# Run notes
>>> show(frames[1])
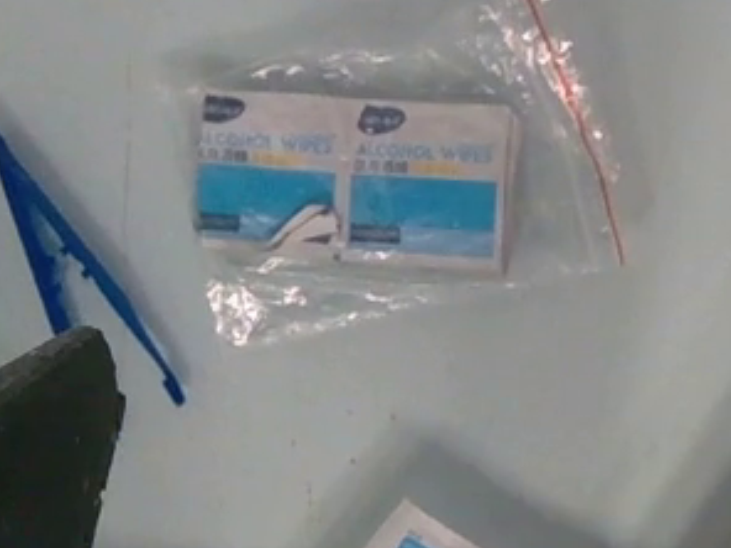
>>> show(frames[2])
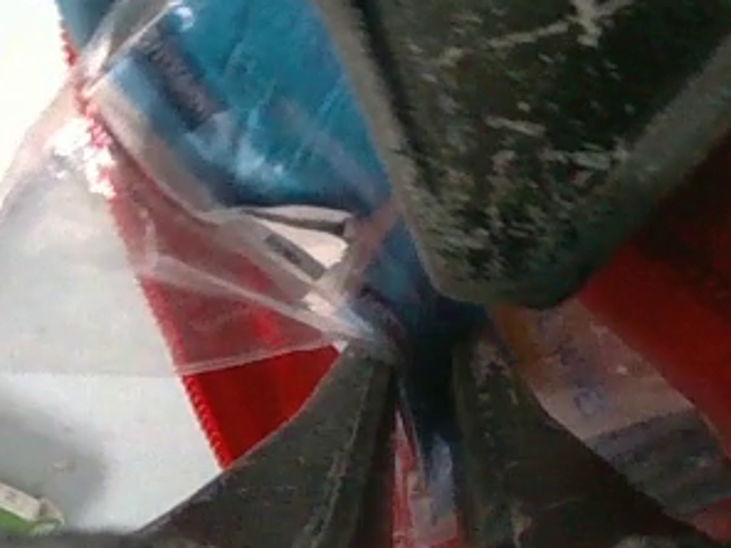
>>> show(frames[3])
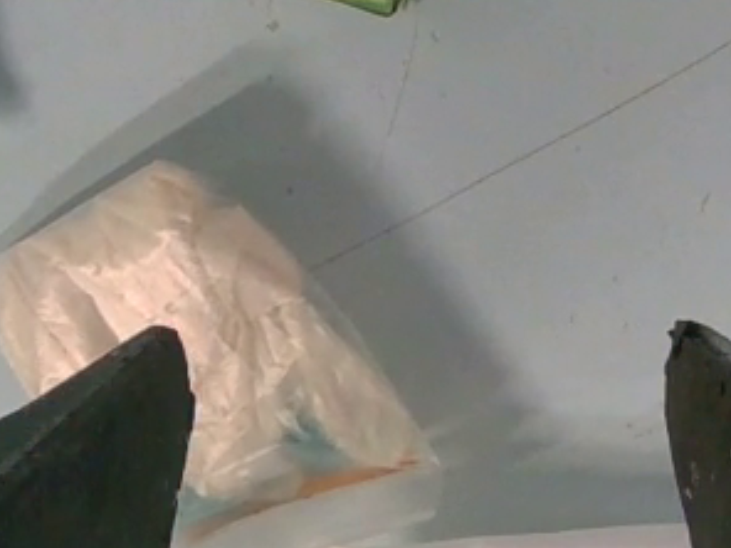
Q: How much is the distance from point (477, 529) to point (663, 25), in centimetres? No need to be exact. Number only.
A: 13
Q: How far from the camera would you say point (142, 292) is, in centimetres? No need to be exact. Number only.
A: 25
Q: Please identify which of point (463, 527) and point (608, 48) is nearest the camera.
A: point (608, 48)
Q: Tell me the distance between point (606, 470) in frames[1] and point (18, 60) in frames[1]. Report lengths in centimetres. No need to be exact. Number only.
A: 23
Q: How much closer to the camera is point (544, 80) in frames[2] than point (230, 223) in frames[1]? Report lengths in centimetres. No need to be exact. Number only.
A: 26
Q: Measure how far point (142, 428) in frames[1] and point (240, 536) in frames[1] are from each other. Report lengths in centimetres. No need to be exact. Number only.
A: 5
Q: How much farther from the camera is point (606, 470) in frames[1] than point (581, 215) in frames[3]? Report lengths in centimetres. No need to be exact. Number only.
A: 9
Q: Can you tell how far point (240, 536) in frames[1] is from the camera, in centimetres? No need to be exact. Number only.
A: 35
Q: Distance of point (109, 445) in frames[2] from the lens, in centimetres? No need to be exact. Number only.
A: 30
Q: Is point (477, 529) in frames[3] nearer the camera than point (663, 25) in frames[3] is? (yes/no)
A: No.
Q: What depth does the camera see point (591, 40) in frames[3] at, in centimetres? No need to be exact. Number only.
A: 22
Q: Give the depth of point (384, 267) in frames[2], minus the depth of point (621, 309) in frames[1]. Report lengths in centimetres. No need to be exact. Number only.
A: -21
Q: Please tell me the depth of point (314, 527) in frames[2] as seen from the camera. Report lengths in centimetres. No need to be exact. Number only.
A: 8
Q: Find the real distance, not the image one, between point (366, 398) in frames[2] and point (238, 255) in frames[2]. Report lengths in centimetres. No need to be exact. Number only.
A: 2
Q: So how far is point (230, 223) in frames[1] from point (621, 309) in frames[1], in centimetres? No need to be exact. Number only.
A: 12
